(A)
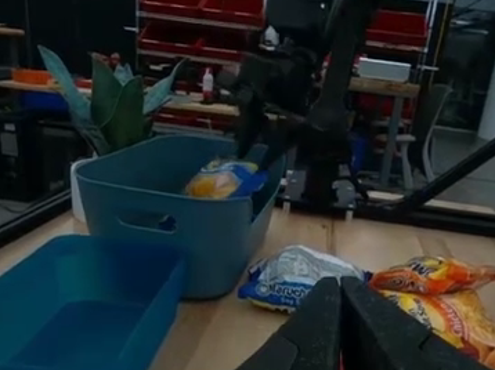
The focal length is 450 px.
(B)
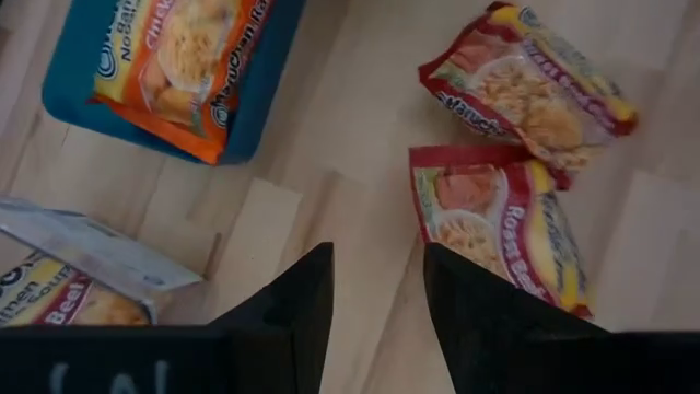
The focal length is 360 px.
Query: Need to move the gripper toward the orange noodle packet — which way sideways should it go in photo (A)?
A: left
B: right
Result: B: right
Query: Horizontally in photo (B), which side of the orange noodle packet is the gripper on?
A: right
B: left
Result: A: right
